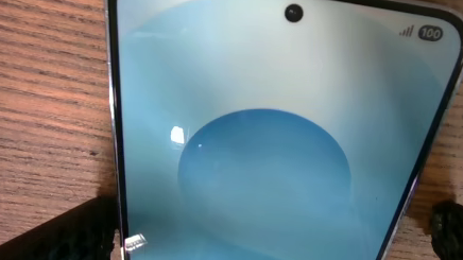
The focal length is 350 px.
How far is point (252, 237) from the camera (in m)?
0.09
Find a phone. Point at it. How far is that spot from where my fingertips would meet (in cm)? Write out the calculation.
Where the fingertips would meet: pixel (276, 219), depth ~ 9.5 cm
Phone: pixel (285, 79), depth ~ 7.4 cm
Forward = object depth - fingertip depth = 7.4 - 9.5 = -2.1 cm
Right of the fingertips ~ 0.2 cm
Down from the fingertips ~ -3.8 cm
Straight-line distance = sqrt(forward**2 + right**2 + down**2) = sqrt((-2.1)**2 + 0.2**2 + (-3.8)**2) = 4.3 cm
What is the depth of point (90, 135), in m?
0.09
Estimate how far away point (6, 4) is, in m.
0.07
